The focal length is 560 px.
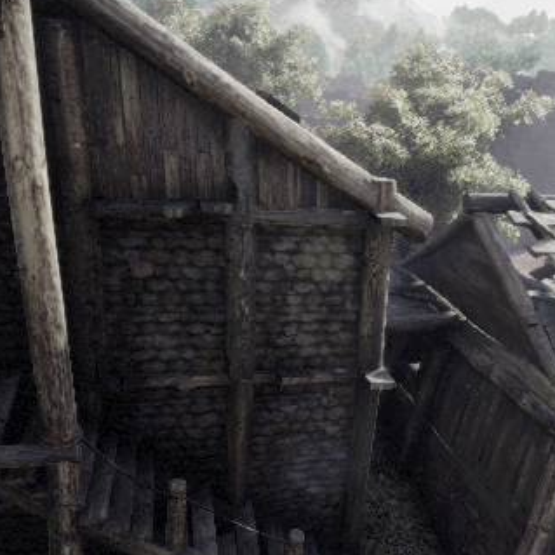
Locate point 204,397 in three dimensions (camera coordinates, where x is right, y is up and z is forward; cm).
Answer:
(-128, -218, 989)

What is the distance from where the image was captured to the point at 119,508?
8.09 metres

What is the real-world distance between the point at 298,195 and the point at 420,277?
7.58m

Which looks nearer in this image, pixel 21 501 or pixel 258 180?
pixel 21 501

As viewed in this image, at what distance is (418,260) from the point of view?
51.9 ft

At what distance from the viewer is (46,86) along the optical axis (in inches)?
326

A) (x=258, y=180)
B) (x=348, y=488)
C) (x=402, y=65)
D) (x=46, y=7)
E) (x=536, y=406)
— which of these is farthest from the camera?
(x=402, y=65)

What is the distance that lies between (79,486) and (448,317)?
30.0 ft

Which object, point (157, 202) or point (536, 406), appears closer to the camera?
point (157, 202)

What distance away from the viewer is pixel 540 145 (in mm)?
32090

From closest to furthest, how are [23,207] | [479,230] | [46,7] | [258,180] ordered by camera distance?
[23,207], [46,7], [258,180], [479,230]

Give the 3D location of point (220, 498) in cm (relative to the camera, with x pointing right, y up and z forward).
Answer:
(-109, -429, 1041)

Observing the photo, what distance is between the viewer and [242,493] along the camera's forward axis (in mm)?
10438

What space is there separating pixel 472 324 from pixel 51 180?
30.1ft

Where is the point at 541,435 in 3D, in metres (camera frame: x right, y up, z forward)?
(4.93, -2.94, 9.66)

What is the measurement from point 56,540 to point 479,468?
8322mm

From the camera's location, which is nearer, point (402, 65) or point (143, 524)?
point (143, 524)

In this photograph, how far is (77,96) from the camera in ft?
27.2

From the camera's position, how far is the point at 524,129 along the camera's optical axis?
104ft

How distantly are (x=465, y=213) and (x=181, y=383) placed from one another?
7.43 meters

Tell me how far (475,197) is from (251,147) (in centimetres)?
595

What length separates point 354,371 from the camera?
10.3m

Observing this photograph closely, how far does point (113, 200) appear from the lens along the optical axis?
8.73 meters
